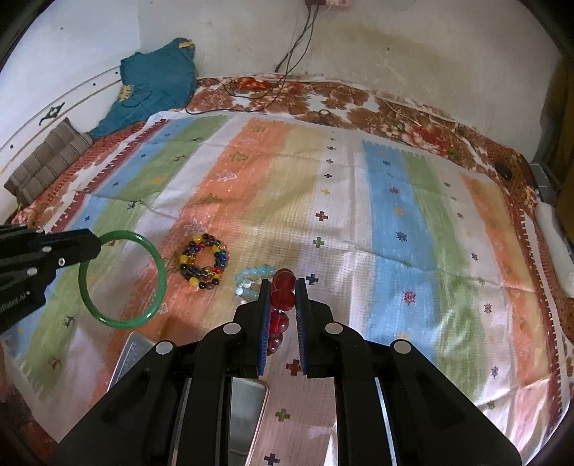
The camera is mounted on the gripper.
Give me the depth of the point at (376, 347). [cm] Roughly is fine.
It's about 7 centimetres away.
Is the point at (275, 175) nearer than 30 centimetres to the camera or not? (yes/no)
no
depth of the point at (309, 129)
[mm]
Approximately 556 millimetres.
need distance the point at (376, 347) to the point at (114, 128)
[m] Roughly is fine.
About 0.95 metres.
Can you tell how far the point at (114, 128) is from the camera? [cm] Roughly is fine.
Depth: 56 centimetres.
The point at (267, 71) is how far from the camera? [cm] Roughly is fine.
Approximately 76 centimetres.
